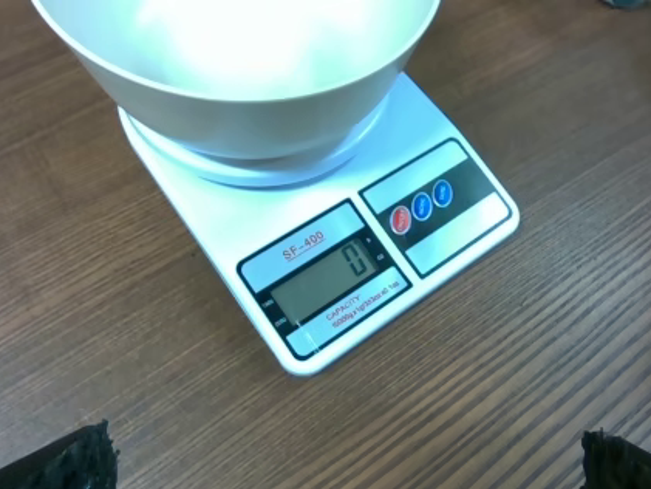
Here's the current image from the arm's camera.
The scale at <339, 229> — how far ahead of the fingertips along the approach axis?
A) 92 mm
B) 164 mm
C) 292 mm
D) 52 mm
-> B)
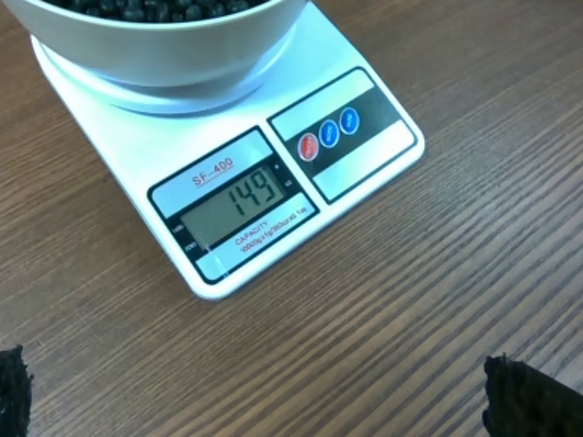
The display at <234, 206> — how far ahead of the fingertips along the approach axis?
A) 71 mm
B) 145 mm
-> B)
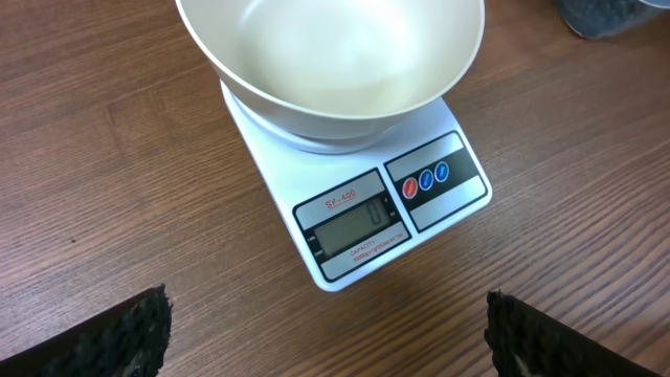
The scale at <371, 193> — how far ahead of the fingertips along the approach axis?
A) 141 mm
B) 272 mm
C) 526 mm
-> A)
